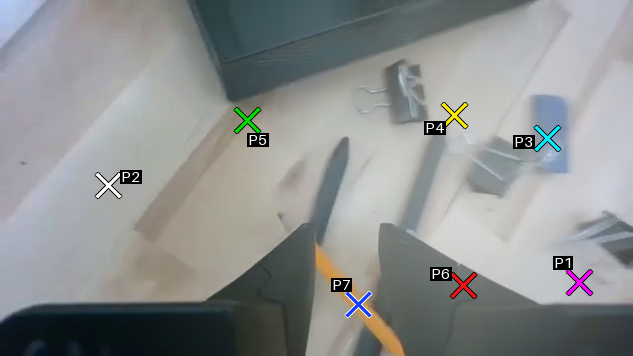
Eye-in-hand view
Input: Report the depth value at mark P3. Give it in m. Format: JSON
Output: {"answer_m": 0.196}
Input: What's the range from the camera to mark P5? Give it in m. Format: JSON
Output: {"answer_m": 0.165}
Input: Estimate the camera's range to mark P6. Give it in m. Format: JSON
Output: {"answer_m": 0.064}
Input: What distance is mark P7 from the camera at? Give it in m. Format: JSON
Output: {"answer_m": 0.154}
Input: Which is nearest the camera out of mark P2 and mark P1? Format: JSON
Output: {"answer": "mark P2"}
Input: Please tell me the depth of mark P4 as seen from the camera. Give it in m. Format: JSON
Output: {"answer_m": 0.189}
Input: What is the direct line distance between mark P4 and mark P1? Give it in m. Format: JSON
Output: {"answer_m": 0.132}
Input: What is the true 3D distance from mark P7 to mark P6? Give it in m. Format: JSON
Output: {"answer_m": 0.099}
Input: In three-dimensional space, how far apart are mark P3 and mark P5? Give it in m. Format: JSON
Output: {"answer_m": 0.181}
